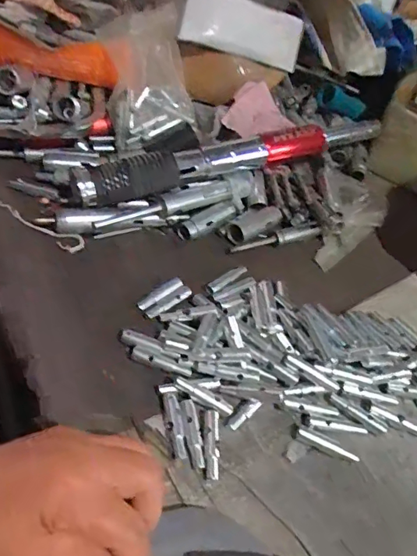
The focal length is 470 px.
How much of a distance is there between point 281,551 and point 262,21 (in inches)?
21.07

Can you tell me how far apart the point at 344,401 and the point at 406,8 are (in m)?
0.823

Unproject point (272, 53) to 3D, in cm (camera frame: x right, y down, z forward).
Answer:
(8.2, -28.7, 59.1)

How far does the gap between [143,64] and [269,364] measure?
36.2 cm

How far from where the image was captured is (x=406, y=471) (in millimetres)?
383

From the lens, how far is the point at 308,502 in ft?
1.151

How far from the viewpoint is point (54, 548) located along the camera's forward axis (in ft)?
0.849

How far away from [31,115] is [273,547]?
1.492 ft

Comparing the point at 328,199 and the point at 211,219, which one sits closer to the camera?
the point at 211,219

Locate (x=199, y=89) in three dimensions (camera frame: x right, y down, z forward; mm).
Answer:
(-11, -237, 585)

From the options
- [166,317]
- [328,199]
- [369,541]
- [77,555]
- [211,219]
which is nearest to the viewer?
[77,555]

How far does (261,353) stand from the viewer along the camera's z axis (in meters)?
0.406

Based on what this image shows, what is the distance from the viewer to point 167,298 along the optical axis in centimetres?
43.4

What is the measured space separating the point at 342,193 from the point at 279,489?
35.9 centimetres

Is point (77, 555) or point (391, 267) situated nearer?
point (77, 555)

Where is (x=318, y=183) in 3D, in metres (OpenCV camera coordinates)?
(0.136, -0.118, 0.575)

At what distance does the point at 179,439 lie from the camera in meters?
0.349

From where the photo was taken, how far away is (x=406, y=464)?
1.269 feet

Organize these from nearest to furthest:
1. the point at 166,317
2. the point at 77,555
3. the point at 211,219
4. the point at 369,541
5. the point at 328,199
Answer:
the point at 77,555
the point at 369,541
the point at 166,317
the point at 211,219
the point at 328,199

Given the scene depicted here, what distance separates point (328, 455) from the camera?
14.69 inches

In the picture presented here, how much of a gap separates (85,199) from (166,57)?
0.206 m

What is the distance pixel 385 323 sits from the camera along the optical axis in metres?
0.474

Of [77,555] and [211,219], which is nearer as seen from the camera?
[77,555]
